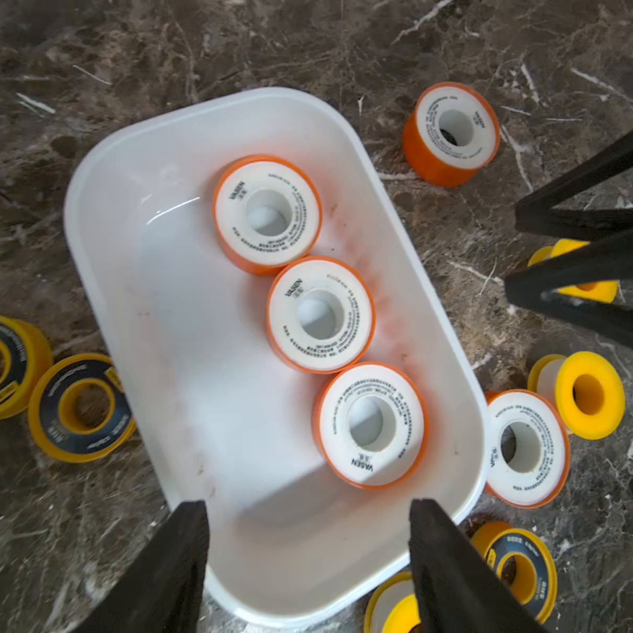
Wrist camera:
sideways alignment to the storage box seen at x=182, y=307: 8 centimetres to the left.
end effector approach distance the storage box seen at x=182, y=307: 15 centimetres.
